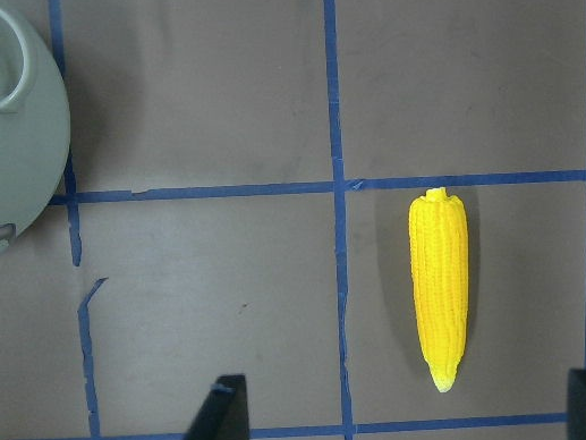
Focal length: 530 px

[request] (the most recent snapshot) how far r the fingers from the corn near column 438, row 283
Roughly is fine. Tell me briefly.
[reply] The gap is 30 centimeters.
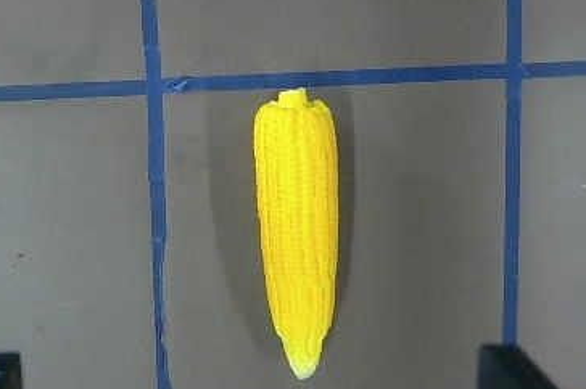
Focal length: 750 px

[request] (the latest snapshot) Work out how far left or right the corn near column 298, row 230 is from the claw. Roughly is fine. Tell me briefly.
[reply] Roughly 5 centimeters to the right.
